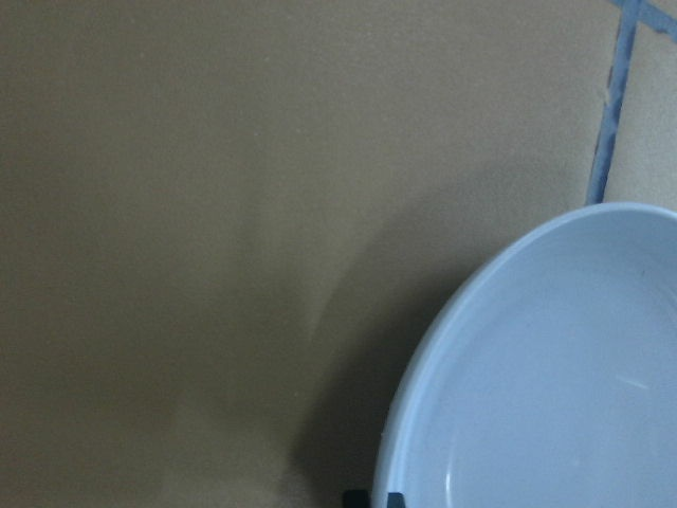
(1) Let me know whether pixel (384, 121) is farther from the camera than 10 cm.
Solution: Yes.
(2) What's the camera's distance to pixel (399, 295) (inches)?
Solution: 6.7 in.
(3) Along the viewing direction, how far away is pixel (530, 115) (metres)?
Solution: 0.188 m.
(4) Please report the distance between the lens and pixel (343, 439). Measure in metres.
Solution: 0.164 m.
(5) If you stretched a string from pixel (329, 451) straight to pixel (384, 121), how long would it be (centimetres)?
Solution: 11.1 cm.
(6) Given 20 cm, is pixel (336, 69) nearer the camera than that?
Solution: Yes.
